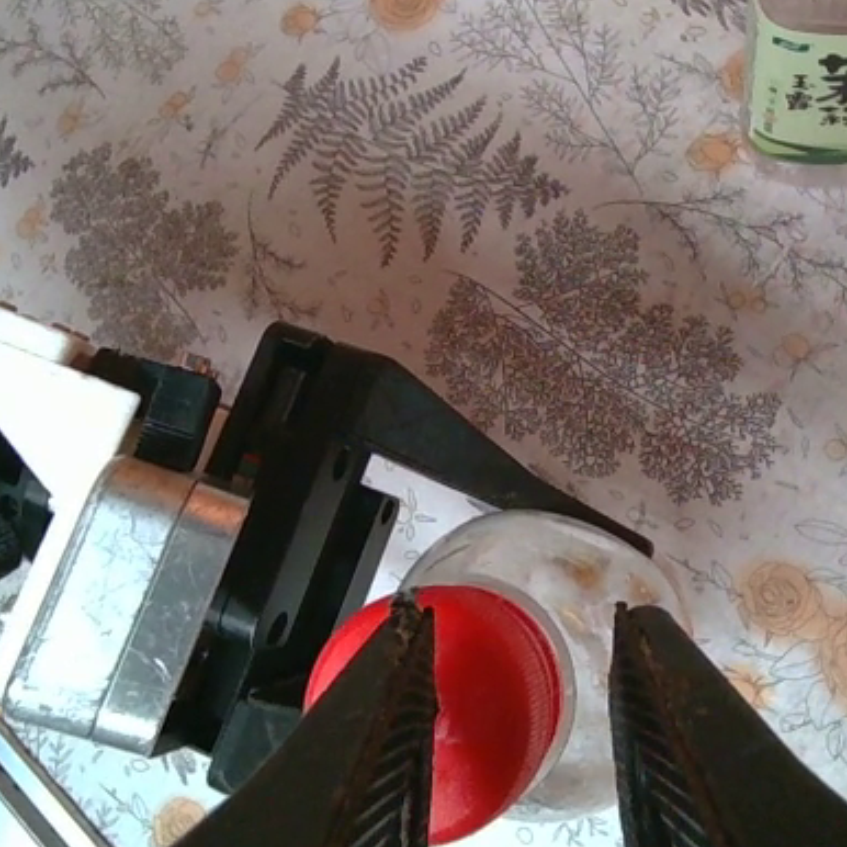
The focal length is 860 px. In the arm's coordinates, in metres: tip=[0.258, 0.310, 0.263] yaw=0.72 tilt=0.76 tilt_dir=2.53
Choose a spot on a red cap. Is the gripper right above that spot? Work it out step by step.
Red cap: at (494, 659)
Spot straight below the gripper: (544, 645)
Error right in the picture ~ -0.006 m
Error up in the picture ~ -0.002 m
Picture right, in the arm's axes = (cos(yaw), sin(yaw)) = (cos(0.72), sin(0.72)) = (0.752, 0.659)
Picture up, in the arm's axes = (-sin(yaw), cos(yaw)) = (-0.659, 0.752)
Move = error right * picture right + error up * picture up = -0.006 * (0.752, 0.659) + (-0.002) * (-0.659, 0.752) = (-0.003, -0.005) m
New position = tip + move = (0.258, 0.310) + (-0.003, -0.005) = (0.255, 0.305) m
Distance to move = sqrt((-0.003)**2 + (-0.005)**2) = 0.006 m
Lined up (within 0.02 m)? 0.006 < 0.02, so yes
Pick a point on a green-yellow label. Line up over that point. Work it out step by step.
Green-yellow label: at (832, 95)
Spot straight below the gripper: (544, 645)
Error right in the picture ~ 0.071 m
Error up in the picture ~ 0.163 m
Picture right, in the arm's axes = (cos(yaw), sin(yaw)) = (cos(0.72), sin(0.72)) = (0.752, 0.659)
Picture up, in the arm's axes = (-sin(yaw), cos(yaw)) = (-0.659, 0.752)
Move = error right * picture right + error up * picture up = 0.071 * (0.752, 0.659) + 0.163 * (-0.659, 0.752) = (-0.054, 0.169) m
New position = tip + move = (0.258, 0.310) + (-0.054, 0.169) = (0.204, 0.479) m
Distance to move = sqrt((-0.054)**2 + 0.169**2) = 0.177 m
Lined up to begin with (within 0.02 m)? 0.177 >= 0.02, so no
